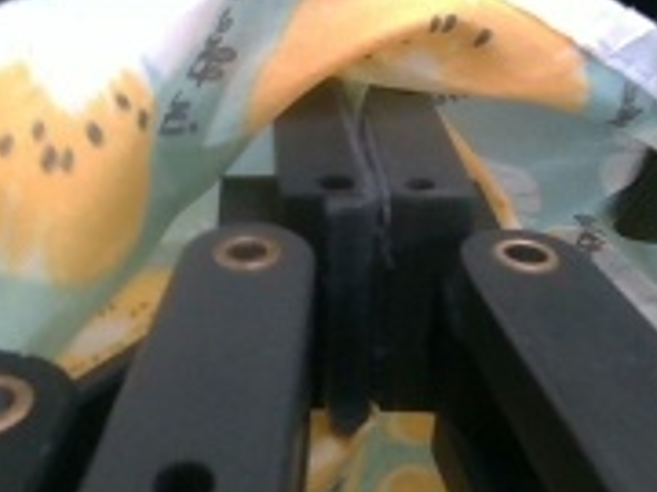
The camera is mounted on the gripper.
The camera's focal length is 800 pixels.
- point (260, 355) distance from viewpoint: 0.068 meters.
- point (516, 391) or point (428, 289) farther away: Point (428, 289).
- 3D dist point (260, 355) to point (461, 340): 0.024 meters.
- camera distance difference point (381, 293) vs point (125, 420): 0.032 meters.
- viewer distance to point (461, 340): 0.082 meters.
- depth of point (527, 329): 0.072 meters.
